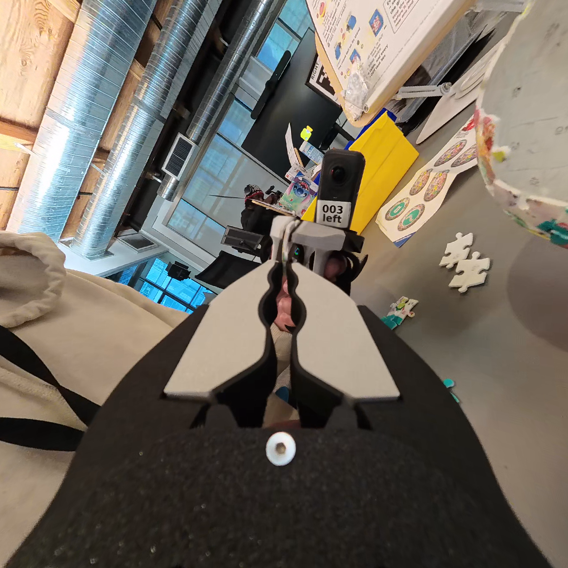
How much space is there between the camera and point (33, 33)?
2082 mm

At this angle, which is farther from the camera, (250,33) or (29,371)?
(250,33)

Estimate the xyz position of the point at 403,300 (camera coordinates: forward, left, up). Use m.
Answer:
(0.251, -0.126, -0.017)

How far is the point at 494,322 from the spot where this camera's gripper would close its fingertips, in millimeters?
149

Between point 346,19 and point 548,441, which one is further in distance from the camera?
point 346,19

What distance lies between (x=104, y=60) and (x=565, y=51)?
320.6 centimetres

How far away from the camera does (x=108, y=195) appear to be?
309.2 cm

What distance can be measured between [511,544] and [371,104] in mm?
569

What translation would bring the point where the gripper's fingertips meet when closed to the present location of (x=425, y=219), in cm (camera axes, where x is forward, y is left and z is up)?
(16.8, -18.5, 7.4)

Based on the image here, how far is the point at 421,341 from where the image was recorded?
205mm

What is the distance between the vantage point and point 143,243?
4660 mm

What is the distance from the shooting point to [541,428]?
0.376 feet

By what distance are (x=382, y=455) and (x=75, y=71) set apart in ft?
10.668

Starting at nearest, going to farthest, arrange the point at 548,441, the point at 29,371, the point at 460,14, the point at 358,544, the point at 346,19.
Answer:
1. the point at 358,544
2. the point at 548,441
3. the point at 29,371
4. the point at 460,14
5. the point at 346,19

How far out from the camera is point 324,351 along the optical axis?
0.075 m

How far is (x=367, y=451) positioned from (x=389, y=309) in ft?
0.791

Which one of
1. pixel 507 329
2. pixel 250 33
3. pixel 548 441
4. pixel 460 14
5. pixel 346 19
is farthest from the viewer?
pixel 250 33

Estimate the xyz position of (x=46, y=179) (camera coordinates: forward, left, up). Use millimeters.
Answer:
(2306, 2300, 1009)

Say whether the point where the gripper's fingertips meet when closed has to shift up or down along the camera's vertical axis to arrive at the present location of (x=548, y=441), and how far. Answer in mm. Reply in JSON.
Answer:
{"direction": "down", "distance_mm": 83}

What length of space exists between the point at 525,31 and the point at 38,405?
390 millimetres

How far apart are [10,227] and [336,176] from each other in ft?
11.900

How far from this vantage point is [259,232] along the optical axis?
2.054 m

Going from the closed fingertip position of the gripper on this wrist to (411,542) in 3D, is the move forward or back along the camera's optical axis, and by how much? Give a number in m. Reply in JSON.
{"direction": "back", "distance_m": 0.105}

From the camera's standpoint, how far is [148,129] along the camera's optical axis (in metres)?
2.940

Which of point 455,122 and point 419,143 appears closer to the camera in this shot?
point 455,122

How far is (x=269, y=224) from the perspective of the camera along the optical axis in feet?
6.664

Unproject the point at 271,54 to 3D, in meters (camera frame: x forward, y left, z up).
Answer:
(4.274, 0.220, 4.110)
